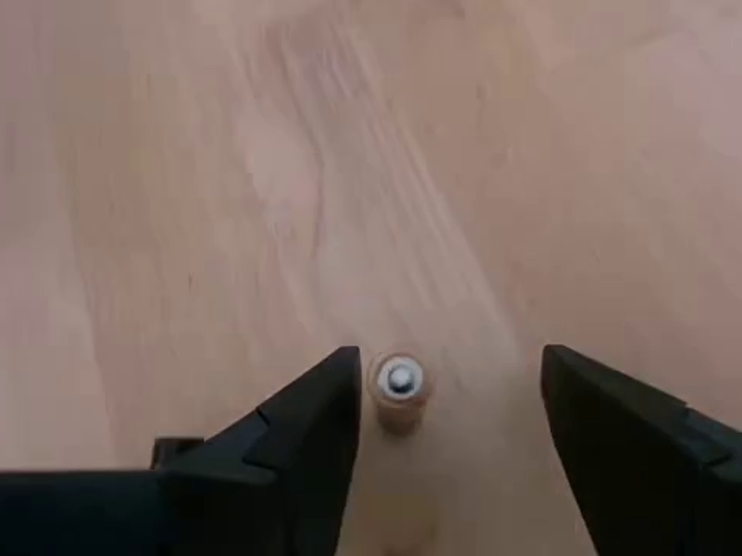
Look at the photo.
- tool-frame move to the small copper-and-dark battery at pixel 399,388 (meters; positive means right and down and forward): [-0.012, 0.007, 0.002]
